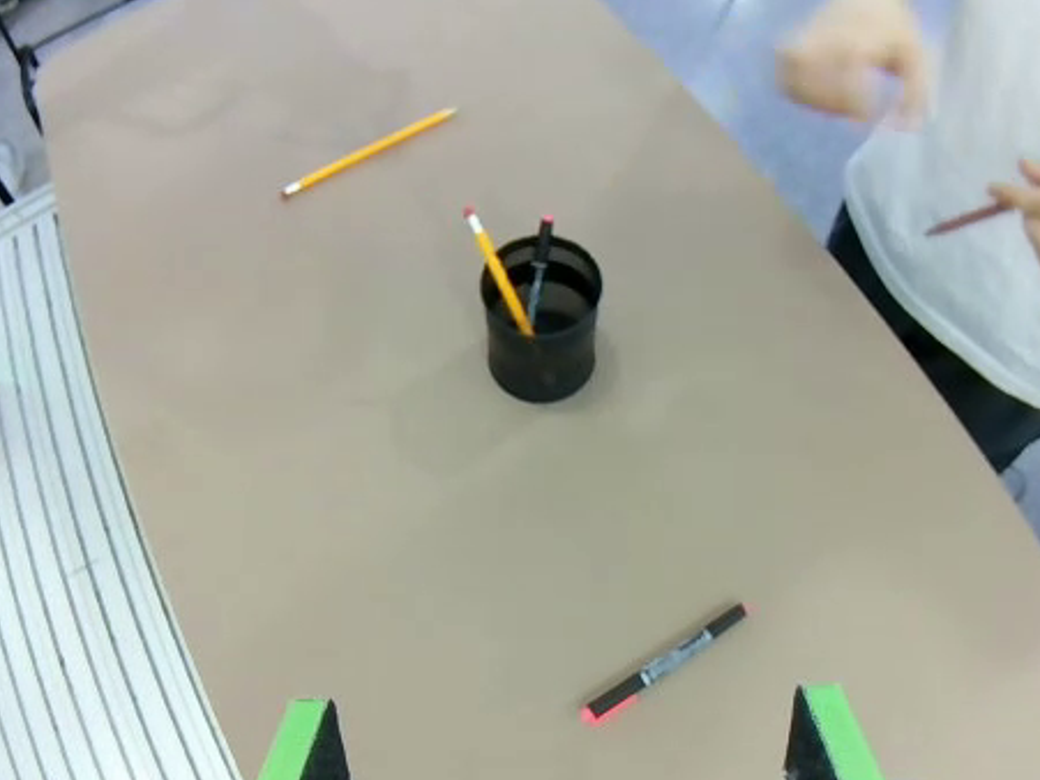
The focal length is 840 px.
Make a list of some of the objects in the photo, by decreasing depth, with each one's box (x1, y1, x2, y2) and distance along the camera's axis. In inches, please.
black pen cup: [480, 235, 602, 404], 22.7 in
black marker: [581, 605, 747, 725], 21.2 in

